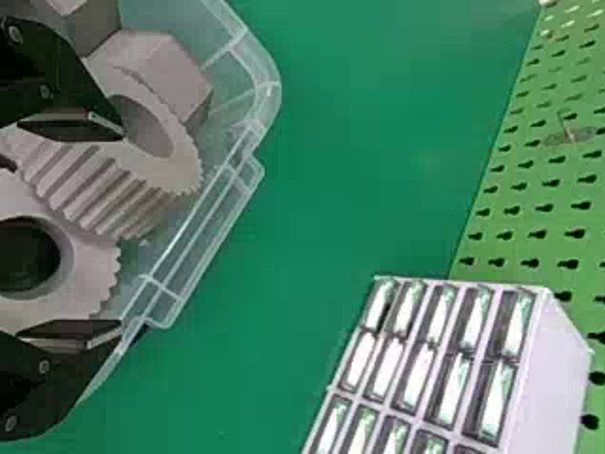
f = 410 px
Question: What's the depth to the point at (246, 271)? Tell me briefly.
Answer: Somewhere near 45.2 cm.

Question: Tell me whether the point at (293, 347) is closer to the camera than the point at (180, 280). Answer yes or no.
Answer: No

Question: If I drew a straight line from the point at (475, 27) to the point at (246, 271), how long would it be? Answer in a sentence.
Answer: It comes to 66.9 cm.

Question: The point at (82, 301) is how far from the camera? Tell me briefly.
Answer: 25.2 cm or so.

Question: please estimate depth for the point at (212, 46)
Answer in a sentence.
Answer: I'd estimate 31.3 cm.

